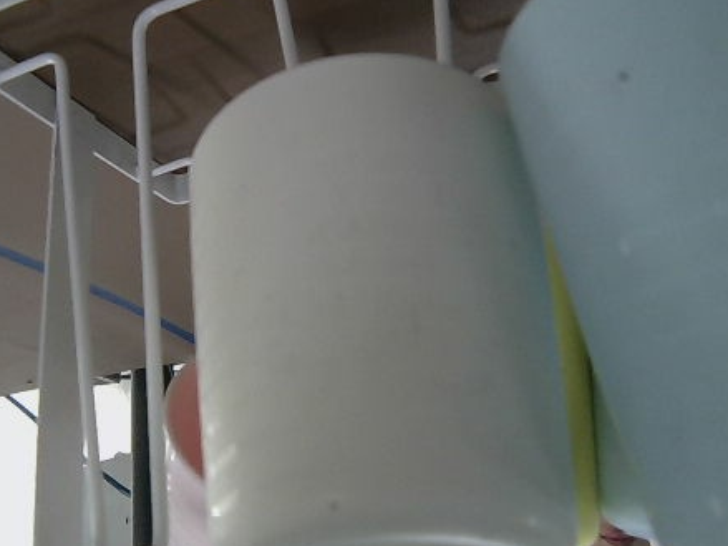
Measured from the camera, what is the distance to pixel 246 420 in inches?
4.68

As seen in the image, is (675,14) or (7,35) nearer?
(675,14)

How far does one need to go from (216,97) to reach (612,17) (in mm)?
187

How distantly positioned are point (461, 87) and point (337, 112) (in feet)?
0.077

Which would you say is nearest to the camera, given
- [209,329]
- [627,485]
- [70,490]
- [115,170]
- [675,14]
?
[675,14]

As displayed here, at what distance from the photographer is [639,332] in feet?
0.369

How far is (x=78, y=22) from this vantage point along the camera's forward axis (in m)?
0.227

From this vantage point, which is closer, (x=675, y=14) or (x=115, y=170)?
(x=675, y=14)

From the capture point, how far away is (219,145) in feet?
0.457

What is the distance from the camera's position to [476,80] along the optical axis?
0.456ft

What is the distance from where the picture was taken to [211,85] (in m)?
0.266

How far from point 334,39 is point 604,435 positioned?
147 millimetres

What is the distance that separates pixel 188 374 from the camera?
26.0cm

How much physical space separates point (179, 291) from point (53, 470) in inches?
9.64

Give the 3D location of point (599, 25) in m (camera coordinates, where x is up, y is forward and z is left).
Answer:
(0.036, 0.113, -0.034)

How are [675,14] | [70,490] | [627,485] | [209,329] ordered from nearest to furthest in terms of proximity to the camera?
1. [675,14]
2. [209,329]
3. [627,485]
4. [70,490]

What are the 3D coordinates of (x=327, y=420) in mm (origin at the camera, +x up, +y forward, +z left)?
(-21, 111, 5)

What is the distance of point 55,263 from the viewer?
0.239 m

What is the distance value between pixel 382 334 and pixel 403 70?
4.8cm

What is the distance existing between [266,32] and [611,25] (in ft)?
0.500

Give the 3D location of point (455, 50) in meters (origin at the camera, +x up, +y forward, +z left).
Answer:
(0.077, 0.264, -0.032)

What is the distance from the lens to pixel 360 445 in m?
0.109

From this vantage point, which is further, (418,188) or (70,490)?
(70,490)
